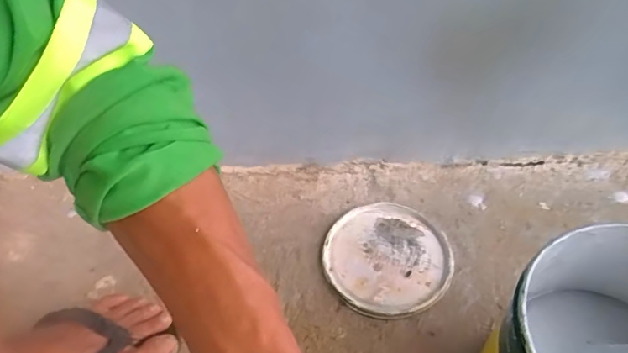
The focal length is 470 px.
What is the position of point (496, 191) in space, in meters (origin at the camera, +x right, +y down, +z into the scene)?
(0.245, 0.020, 0.629)

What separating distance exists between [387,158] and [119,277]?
38.0 centimetres

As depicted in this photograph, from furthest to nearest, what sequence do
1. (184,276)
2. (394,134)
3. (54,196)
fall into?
1. (54,196)
2. (394,134)
3. (184,276)

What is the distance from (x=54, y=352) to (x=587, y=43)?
626mm

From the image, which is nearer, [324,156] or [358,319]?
[358,319]

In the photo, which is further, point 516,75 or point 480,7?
point 516,75

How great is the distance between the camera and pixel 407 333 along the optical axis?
51.3 centimetres

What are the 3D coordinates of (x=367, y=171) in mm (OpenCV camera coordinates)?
(74, -6, 653)

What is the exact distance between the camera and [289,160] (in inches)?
25.31

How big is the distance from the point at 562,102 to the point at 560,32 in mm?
118

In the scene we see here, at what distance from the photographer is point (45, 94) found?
226mm

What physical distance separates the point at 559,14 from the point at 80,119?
430mm

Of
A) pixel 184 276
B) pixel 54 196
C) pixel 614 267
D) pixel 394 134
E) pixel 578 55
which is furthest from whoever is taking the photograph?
pixel 54 196

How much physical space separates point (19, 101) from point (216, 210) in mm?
107

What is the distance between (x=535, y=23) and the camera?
17.57 inches

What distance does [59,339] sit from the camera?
47.4 cm

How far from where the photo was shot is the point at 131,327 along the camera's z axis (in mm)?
509

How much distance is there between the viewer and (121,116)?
0.815 ft

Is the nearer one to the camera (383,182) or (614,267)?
(614,267)

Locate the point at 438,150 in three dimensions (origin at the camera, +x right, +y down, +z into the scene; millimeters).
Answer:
(166, -34, 625)

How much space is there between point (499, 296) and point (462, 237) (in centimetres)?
8.3

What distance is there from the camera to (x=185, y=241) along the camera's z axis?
0.788 feet

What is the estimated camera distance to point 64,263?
60.0cm
